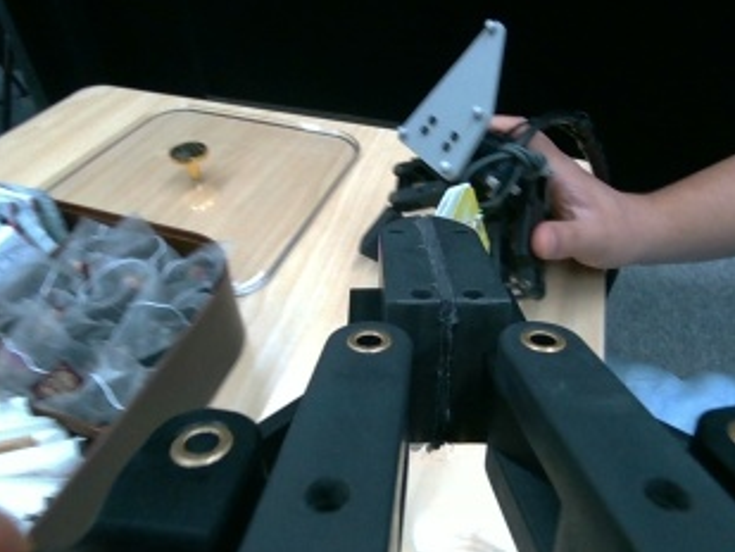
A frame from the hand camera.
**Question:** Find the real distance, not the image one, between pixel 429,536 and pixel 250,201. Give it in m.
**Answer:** 0.31 m

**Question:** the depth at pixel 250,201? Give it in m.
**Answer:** 0.45 m, roughly.

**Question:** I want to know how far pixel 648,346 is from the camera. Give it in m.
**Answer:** 1.10 m.

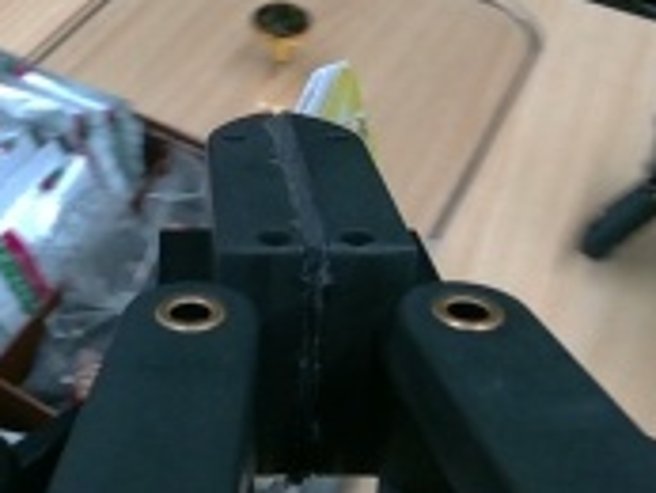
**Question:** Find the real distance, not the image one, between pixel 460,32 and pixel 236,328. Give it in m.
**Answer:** 0.45 m

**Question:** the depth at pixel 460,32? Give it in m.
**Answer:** 0.50 m, roughly.

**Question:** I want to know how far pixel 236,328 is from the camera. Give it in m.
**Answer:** 0.08 m.

